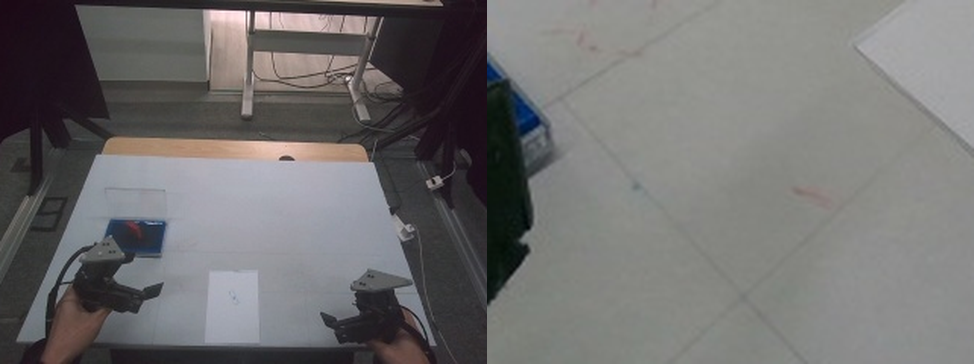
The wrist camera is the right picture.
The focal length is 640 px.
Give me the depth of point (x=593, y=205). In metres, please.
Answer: around 0.204 metres
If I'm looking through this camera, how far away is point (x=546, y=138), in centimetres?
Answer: around 20.8 centimetres
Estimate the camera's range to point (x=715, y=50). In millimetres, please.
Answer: around 236 millimetres
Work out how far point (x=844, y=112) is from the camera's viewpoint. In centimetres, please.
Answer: around 22.8 centimetres
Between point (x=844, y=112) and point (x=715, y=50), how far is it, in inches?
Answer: around 2.1 inches
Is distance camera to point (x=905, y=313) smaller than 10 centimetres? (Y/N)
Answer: N
